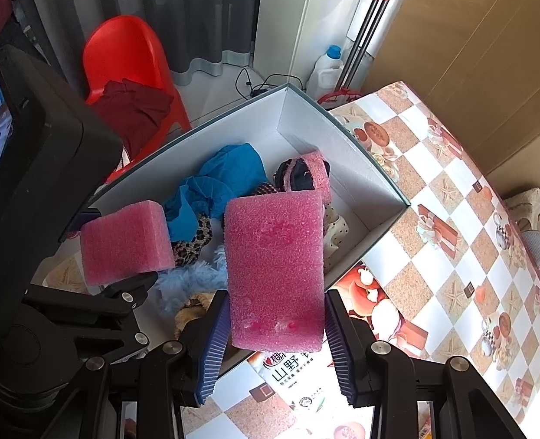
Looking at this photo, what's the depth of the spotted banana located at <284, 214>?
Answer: This image doesn't seem to have a spotted banana in it.
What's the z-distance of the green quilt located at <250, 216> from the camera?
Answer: There isn't a green quilt in this view.
